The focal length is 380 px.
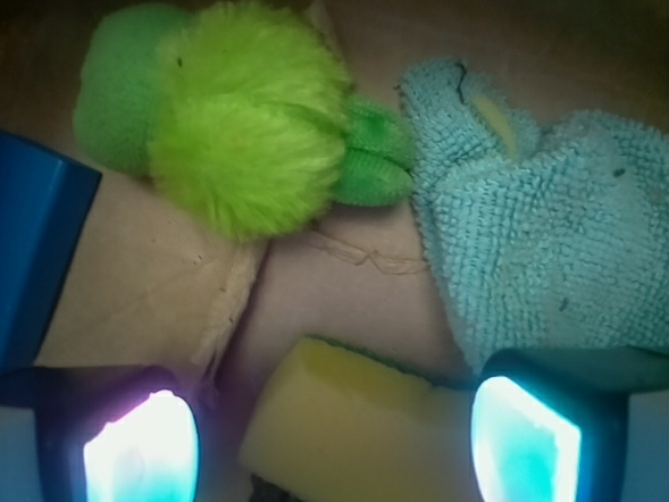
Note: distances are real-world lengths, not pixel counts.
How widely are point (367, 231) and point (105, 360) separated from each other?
3.40 inches

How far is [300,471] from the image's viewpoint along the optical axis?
79mm

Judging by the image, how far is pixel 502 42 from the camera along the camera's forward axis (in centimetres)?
10.0

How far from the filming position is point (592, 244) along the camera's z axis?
8.6 cm

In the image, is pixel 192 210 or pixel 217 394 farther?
pixel 217 394

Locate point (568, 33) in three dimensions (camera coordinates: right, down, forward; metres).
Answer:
(0.063, -0.058, 0.097)

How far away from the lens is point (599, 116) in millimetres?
86

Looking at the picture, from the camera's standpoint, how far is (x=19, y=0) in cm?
10.3

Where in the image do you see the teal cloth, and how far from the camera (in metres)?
(549, 239), 0.086 metres

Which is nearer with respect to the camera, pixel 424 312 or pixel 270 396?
pixel 270 396

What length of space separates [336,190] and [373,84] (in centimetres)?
4.0

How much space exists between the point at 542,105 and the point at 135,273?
12.3 centimetres

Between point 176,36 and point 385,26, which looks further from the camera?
point 385,26

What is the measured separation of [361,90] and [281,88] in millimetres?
46

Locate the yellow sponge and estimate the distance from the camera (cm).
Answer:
(356, 433), 8.0 cm

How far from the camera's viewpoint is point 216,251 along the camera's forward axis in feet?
0.344

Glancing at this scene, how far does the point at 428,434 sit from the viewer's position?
8.0cm

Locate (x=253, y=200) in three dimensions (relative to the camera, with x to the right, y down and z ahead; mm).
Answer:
(-15, -10, 72)

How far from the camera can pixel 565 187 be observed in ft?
0.268
